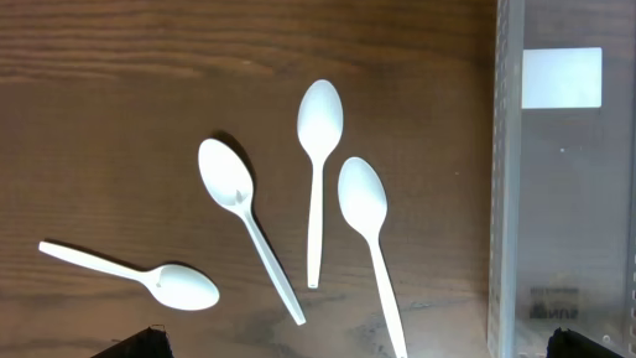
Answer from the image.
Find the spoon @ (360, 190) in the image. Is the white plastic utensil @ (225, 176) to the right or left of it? left
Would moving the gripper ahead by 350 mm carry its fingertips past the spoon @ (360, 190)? yes
